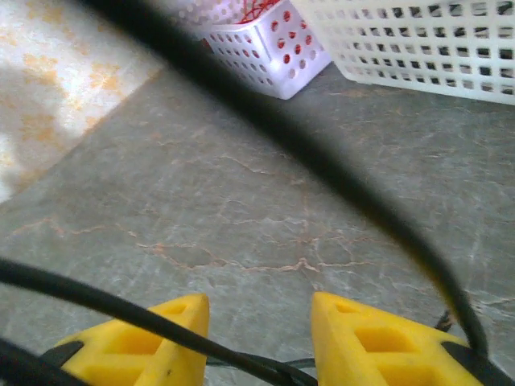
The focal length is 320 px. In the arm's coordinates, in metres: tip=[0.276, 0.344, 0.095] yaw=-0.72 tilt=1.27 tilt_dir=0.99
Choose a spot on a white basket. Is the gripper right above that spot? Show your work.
White basket: pixel (447, 48)
Going straight down, the gripper lands at: (333, 375)
Gap right in the picture ≈ 0.105 m
Gap up in the picture ≈ 0.140 m
Picture right, in the arm's axes = (cos(yaw), sin(yaw)) = (cos(-0.72), sin(-0.72)) = (0.752, -0.659)
Picture up, in the arm's axes = (-sin(yaw), cos(yaw)) = (0.659, 0.752)
Move = gap right × picture right + gap up × picture up = 0.105 × (0.752, -0.659) + 0.140 × (0.659, 0.752) = (0.171, 0.036) m
Goal = tip + move = (0.276, 0.344) + (0.171, 0.036) = (0.447, 0.380) m
Distance to move = √(0.171² + 0.036²) = 0.175 m
Lined up (within 0.02 m)? 0.175 ≥ 0.02, so no
